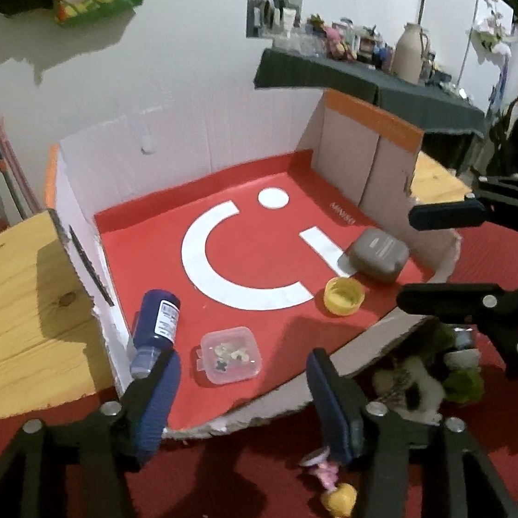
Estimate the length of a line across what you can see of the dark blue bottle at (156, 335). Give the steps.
Physical size ≈ 2.6 cm
Edge pixels: (134, 330), (174, 340)
Size in the image = √((174 − 134)² + (340 − 330)²) = 41 px
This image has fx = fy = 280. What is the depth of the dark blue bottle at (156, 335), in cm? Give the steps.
Depth = focal length × physical size / size in the image = 280 × 2.6 / 41 = 17.8 cm
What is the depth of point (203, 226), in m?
0.260
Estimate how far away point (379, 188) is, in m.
0.256
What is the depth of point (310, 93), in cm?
24.7
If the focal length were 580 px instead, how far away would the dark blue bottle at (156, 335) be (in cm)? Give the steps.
Depth = focal length × physical size / size in the image = 580 × 2.6 / 41 = 36.8 cm
